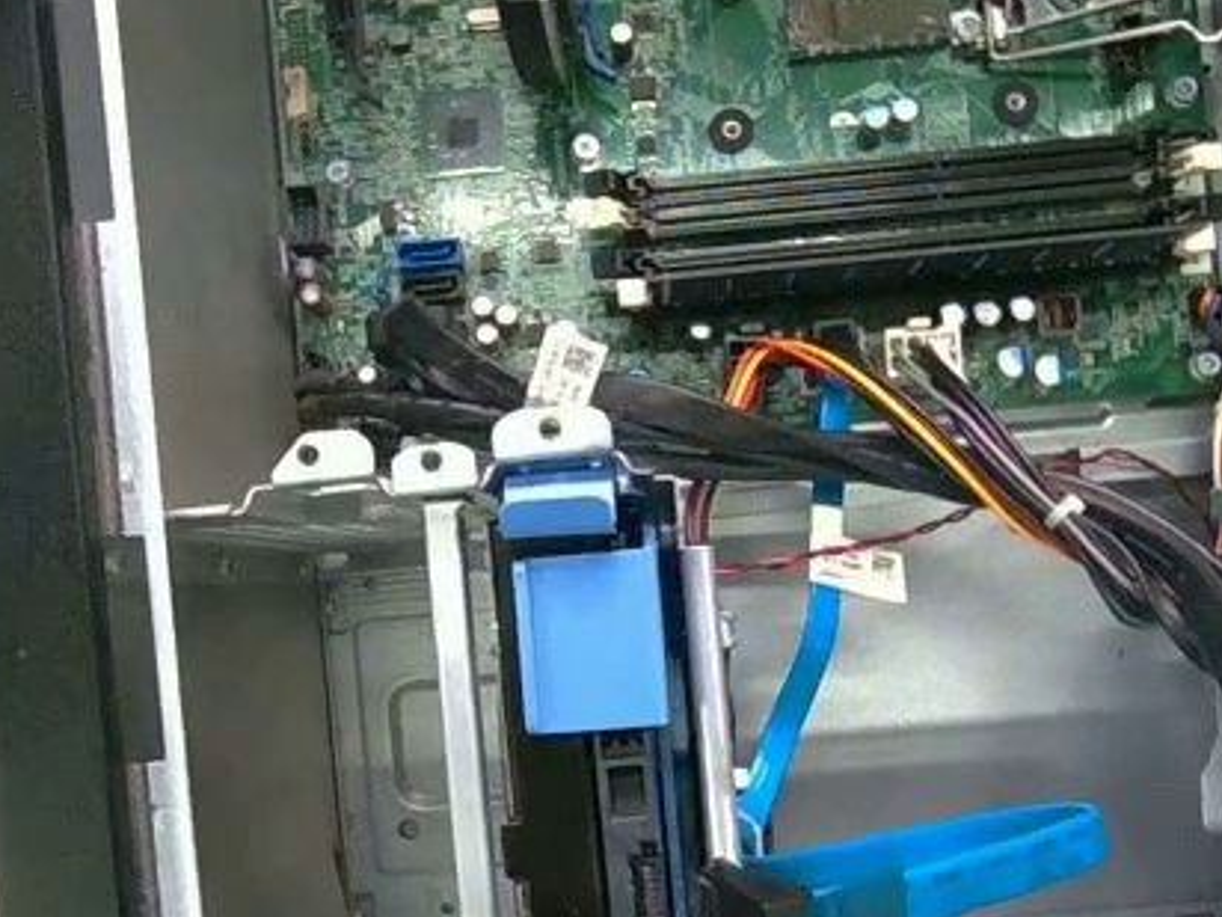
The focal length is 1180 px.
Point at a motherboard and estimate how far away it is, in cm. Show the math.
Location: (683, 114)
Edge pixels: (283, 142), (1214, 142)
Apparent span = 1214 - 283 = 931 px
Real span ≈ 24.0 cm
Distance = focal length · real span / apparent span = 1180 · 24.0 / 931 = 30.4 cm
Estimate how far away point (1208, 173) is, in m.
0.293
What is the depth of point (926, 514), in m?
0.274
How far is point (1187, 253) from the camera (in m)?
0.294
